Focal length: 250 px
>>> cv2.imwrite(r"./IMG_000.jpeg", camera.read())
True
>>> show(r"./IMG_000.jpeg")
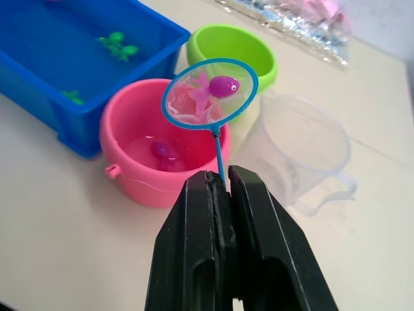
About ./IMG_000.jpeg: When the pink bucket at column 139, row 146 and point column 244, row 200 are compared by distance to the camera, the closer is point column 244, row 200.
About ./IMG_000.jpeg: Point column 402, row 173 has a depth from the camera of 39.3 cm.
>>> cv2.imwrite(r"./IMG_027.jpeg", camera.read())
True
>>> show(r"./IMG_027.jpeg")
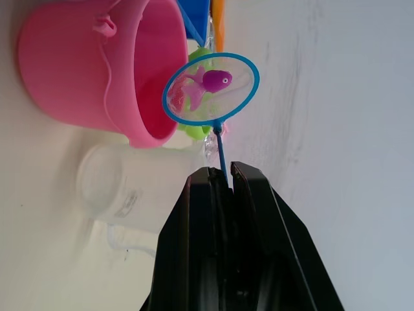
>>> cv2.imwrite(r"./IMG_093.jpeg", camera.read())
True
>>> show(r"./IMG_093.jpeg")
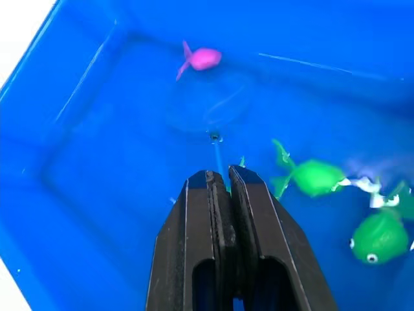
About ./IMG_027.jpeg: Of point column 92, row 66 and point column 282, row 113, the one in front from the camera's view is point column 92, row 66.
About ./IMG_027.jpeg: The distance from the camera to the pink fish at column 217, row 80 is 18.1 cm.
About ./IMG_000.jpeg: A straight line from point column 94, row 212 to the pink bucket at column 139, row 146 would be 7.8 cm long.
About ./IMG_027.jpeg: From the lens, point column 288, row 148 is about 68.2 cm away.
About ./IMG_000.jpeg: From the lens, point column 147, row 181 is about 19.4 cm away.
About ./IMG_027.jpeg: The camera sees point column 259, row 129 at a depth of 68.6 cm.
